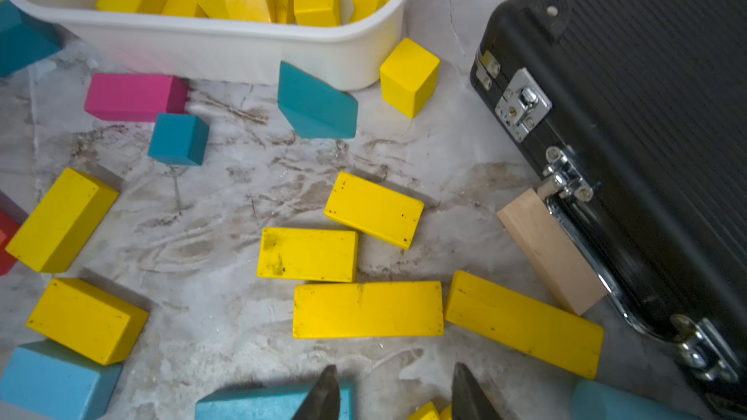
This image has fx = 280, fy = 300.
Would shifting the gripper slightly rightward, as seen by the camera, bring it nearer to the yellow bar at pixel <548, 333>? Yes.
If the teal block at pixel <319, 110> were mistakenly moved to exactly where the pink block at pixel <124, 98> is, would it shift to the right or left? Left.
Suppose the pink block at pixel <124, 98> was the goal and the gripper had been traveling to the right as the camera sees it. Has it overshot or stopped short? Overshot.
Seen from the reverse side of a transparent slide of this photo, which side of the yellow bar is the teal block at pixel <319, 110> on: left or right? Right.
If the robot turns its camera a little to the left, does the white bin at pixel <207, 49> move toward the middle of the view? Yes.
